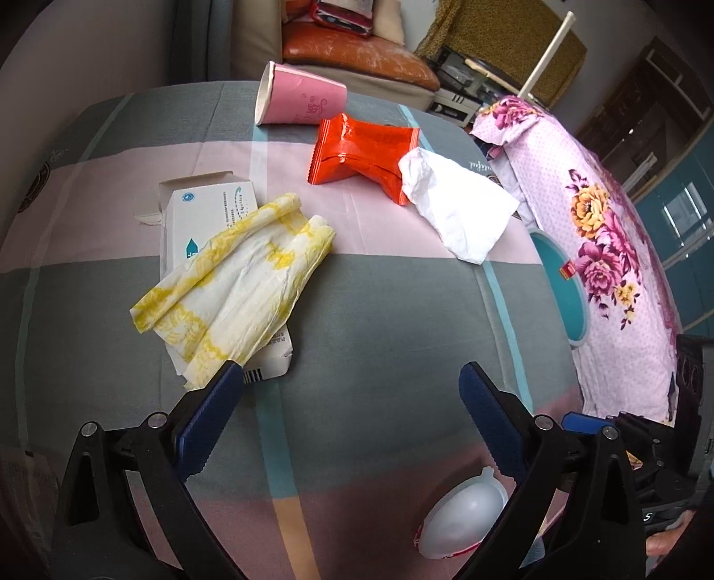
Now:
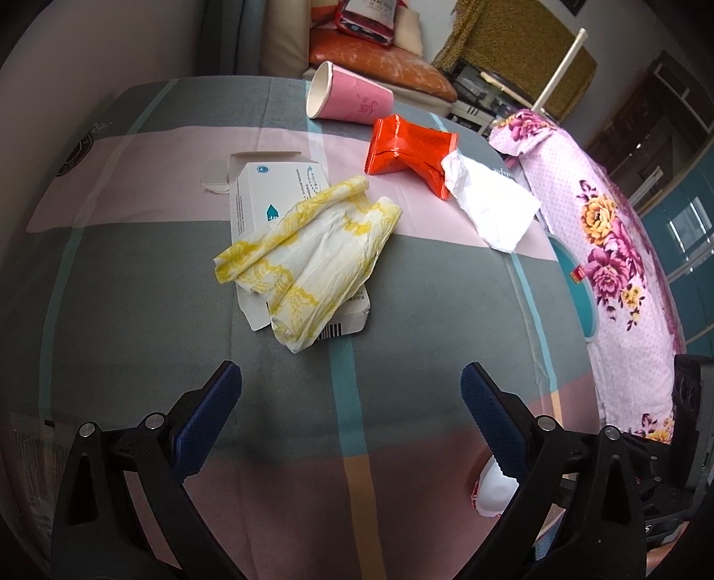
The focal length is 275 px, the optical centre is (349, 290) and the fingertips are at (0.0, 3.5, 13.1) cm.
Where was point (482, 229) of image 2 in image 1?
[447, 236]
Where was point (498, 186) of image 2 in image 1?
[469, 185]
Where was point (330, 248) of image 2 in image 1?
[247, 286]
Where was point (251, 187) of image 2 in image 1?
[174, 219]
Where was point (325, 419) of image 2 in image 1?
[253, 463]
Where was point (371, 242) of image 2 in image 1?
[291, 278]
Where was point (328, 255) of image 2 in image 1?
[243, 295]
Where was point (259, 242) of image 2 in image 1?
[173, 286]
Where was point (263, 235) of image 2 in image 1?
[178, 278]
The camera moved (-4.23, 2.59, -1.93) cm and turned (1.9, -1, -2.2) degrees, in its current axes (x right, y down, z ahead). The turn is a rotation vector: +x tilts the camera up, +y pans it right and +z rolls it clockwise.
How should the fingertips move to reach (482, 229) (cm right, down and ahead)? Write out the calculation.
Match in image 1: (447, 236)
Lens distortion: too large to triangulate
Depth ≈ 25.6 cm
Right of the camera ≈ 13.9 cm
Down from the camera ≈ -6.4 cm
From the fingertips = (right, down, depth) - fingertips = (13.9, -6.4, 25.6) - (0.0, 3.5, 13.1) = (13.9, -9.9, 12.5) cm
Between the fingers? no
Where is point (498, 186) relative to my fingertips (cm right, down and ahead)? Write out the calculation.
Match in image 1: (469, 185)
Lens distortion: too large to triangulate
Depth ≈ 26.1 cm
Right of the camera ≈ 16.8 cm
Down from the camera ≈ -11.8 cm
From the fingertips = (right, down, depth) - fingertips = (16.8, -11.8, 26.1) - (0.0, 3.5, 13.1) = (16.8, -15.3, 13.0) cm
Between the fingers? no
